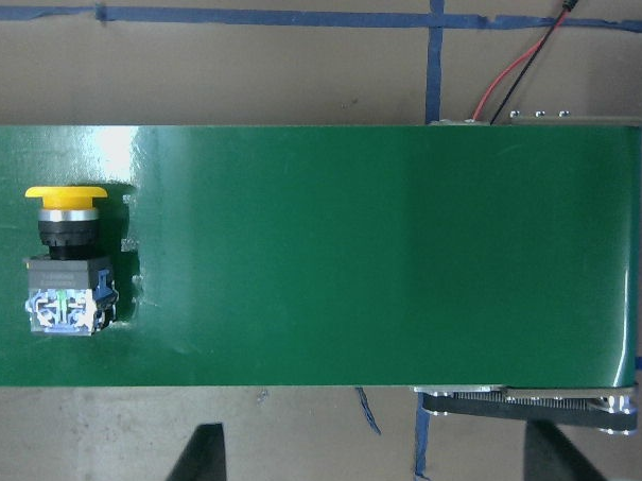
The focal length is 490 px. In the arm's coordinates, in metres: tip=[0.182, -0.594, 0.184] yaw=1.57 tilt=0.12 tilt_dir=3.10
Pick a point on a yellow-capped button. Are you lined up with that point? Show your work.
Yellow-capped button: at (58, 196)
Spot straight below the gripper: (355, 356)
Offset right in the image ≈ -0.160 m
Offset up in the image ≈ 0.094 m
Image right, in the arm's axes = (cos(yaw), sin(yaw)) = (cos(1.57), sin(1.57)) = (0.001, 1.000)
Image up, in the arm's axes = (-sin(yaw), cos(yaw)) = (-1.000, 0.001)
Move = offset right × image right + offset up × image up = -0.160 × (0.001, 1.000) + 0.094 × (-1.000, 0.001) = (-0.094, -0.160) m
Goal = tip + move = (0.182, -0.594) + (-0.094, -0.160) = (0.088, -0.754) m
Distance to move = √((-0.094)² + (-0.160)²) = 0.186 m
Lined up (within 0.02 m)? 0.186 ≥ 0.02, so no
